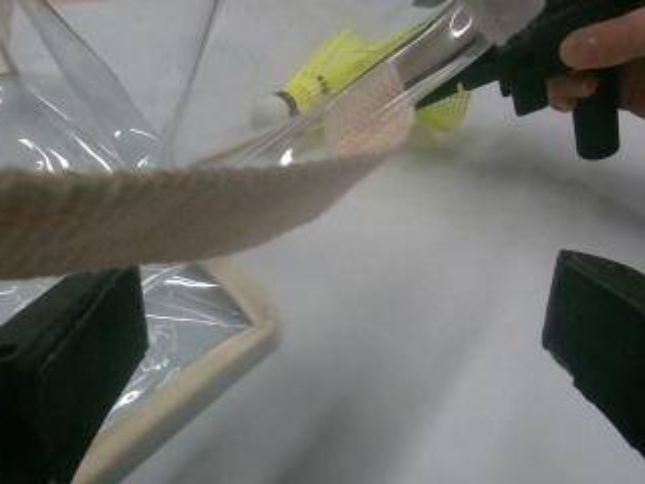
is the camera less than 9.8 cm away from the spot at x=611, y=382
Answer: Yes
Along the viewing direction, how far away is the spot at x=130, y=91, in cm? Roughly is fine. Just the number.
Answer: 28
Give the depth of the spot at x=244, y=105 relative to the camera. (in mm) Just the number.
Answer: 293
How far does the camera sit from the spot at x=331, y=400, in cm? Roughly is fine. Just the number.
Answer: 15
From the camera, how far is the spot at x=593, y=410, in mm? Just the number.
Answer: 177
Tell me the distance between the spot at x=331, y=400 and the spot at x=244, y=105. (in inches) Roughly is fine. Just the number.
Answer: 8
